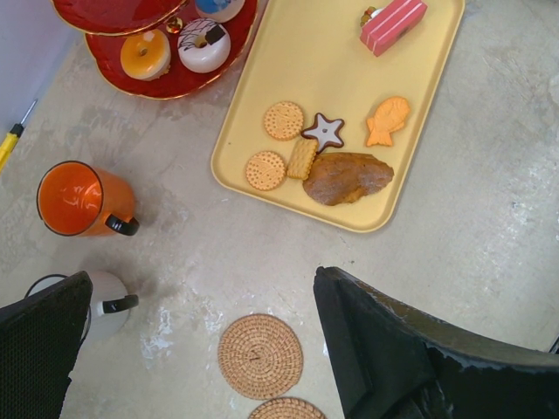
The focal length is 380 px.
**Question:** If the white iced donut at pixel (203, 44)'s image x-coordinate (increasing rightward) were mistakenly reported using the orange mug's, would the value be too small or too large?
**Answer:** too small

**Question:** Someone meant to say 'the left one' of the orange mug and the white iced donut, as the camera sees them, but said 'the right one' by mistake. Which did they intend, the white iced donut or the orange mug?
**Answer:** the orange mug

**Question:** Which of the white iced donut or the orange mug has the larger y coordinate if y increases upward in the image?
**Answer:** the white iced donut

